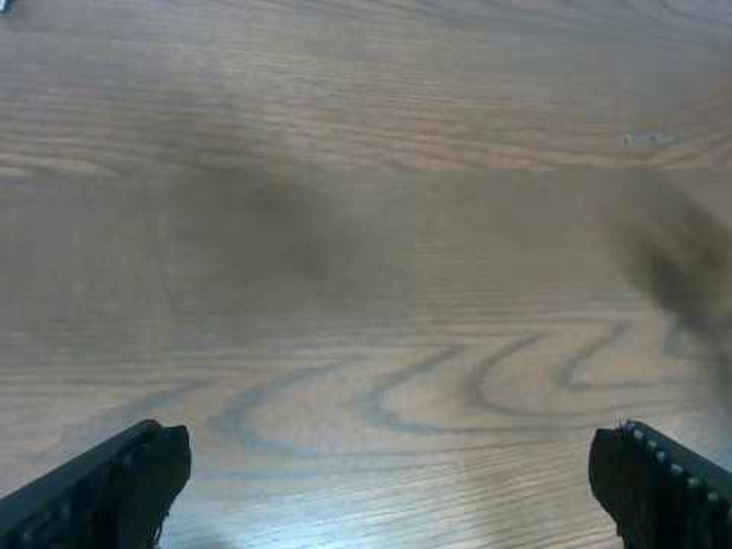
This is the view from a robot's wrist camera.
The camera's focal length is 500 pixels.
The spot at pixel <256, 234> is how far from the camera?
approx. 43.8 centimetres
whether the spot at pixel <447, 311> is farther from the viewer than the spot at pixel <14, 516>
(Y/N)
Y
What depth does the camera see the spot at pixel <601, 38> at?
approx. 62.4 centimetres
